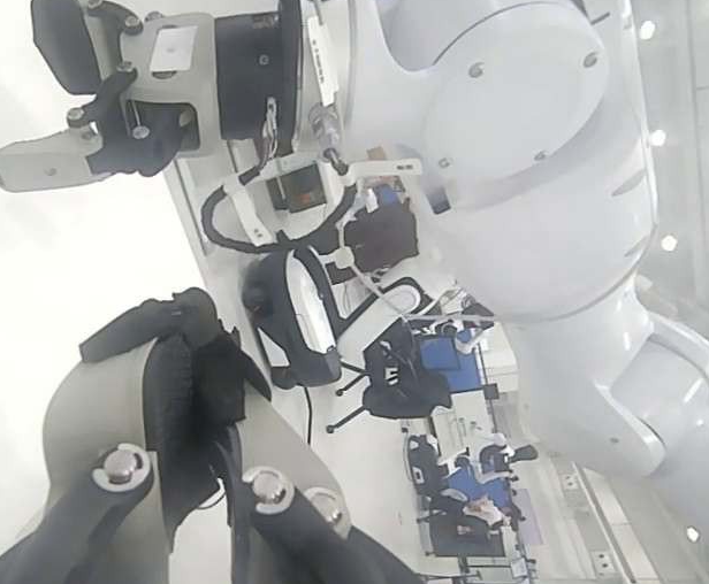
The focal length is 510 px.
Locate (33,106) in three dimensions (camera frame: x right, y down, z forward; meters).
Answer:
(-0.277, -0.161, 0.408)

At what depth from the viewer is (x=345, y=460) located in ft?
11.074

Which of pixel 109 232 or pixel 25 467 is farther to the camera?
pixel 109 232

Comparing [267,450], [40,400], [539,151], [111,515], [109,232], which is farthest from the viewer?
[109,232]

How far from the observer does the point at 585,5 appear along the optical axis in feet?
0.895

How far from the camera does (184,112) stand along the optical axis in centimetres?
25.3

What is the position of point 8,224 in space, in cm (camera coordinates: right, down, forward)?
(-26.2, -5.3, 34.4)

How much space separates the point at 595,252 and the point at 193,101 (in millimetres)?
227

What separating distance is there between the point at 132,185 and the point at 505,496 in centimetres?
507.5

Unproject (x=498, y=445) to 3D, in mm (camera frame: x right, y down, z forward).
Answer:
(1207, 1443, 5065)

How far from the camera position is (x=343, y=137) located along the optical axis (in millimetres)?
268

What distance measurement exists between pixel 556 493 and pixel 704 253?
2936 mm

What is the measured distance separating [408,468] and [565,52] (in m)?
5.128

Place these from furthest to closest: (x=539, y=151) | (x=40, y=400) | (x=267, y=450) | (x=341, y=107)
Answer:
(x=40, y=400) → (x=539, y=151) → (x=341, y=107) → (x=267, y=450)

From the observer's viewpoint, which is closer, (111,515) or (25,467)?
(111,515)

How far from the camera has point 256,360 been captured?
2345mm

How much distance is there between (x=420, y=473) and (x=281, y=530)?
5270mm

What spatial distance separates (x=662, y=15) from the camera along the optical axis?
661.5cm

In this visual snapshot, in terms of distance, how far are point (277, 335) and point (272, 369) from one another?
0.598ft

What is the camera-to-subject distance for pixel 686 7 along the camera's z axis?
6519 mm

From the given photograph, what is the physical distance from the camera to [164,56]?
255mm

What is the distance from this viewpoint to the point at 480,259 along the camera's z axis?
345 mm
